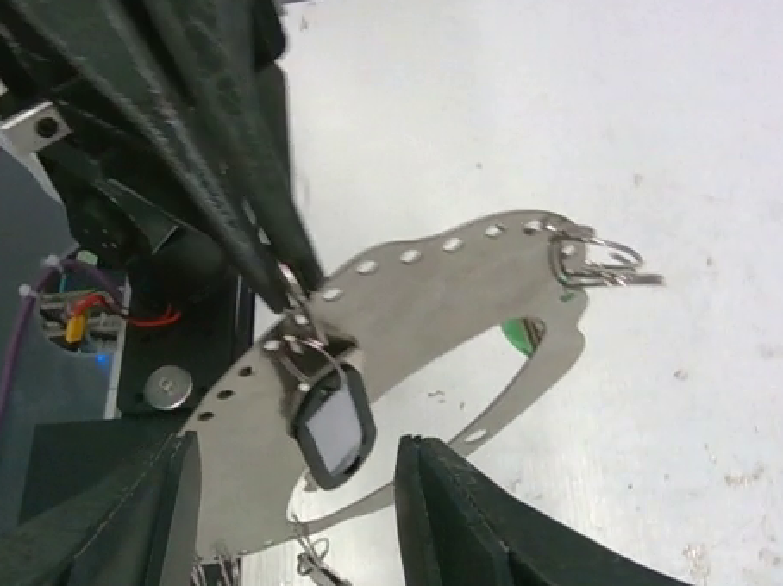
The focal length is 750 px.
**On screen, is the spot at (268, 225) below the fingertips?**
No.

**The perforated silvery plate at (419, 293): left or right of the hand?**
Relative to the gripper, the perforated silvery plate at (419, 293) is on the right.

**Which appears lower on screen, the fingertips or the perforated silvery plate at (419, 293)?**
The fingertips are lower in the picture.

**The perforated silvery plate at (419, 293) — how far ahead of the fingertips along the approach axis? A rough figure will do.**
Ignoring sideways offset, the perforated silvery plate at (419, 293) is ahead of the fingertips along the tool axis by 3cm.

